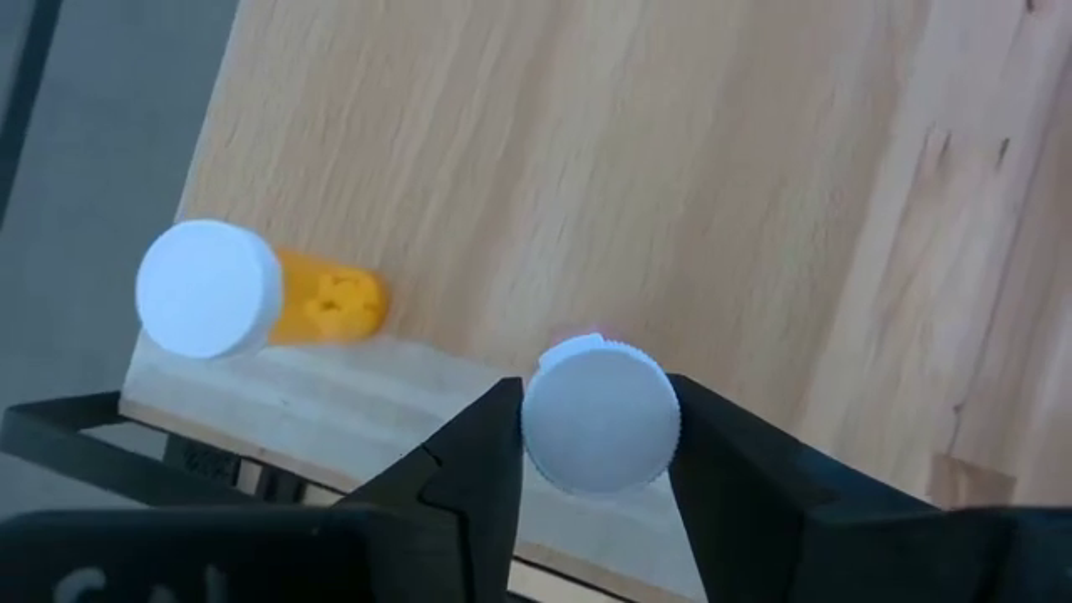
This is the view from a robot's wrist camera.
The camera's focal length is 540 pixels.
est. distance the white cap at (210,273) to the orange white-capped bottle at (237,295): 0.7 cm
